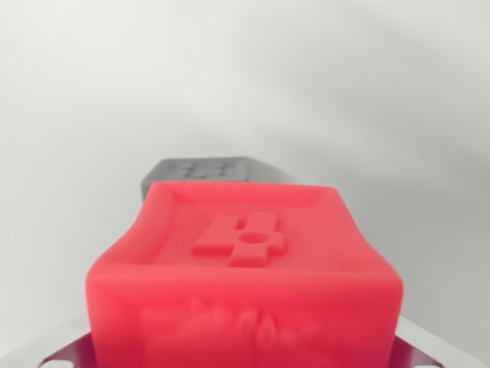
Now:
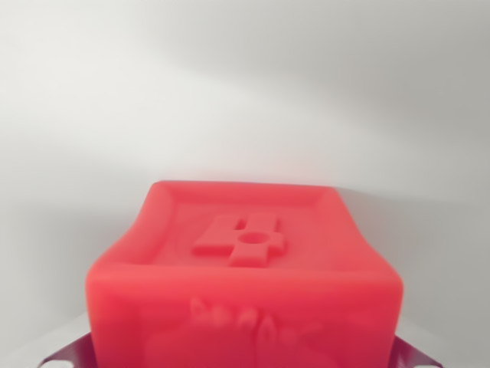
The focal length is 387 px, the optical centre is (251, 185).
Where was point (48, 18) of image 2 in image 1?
out of view
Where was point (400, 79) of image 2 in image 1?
out of view
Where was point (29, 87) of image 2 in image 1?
out of view
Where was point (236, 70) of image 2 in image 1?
out of view
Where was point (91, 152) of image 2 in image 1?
out of view
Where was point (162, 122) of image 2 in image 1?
out of view
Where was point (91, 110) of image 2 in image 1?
out of view
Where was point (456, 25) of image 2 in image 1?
out of view
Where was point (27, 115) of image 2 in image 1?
out of view
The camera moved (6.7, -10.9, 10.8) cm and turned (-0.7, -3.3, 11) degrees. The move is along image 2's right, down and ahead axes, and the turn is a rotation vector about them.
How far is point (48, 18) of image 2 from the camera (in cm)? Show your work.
Same point in image 1: out of view, so can't triangulate
Depth ≈ 10.0 cm
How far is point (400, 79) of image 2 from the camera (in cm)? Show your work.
Same point in image 1: out of view, so can't triangulate
Depth ≈ 10.4 cm
